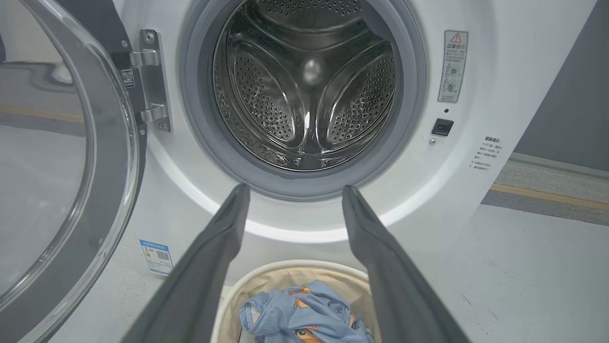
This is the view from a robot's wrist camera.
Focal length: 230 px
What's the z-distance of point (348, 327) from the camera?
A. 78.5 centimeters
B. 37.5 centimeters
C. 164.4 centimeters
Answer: B
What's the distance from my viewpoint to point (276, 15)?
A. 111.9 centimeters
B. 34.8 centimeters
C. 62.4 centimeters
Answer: C
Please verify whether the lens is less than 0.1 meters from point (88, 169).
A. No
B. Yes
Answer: A
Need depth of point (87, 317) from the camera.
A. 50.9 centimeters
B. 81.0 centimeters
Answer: A
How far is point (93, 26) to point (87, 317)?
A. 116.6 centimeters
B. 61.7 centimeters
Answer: B
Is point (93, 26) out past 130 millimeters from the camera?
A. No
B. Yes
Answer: B
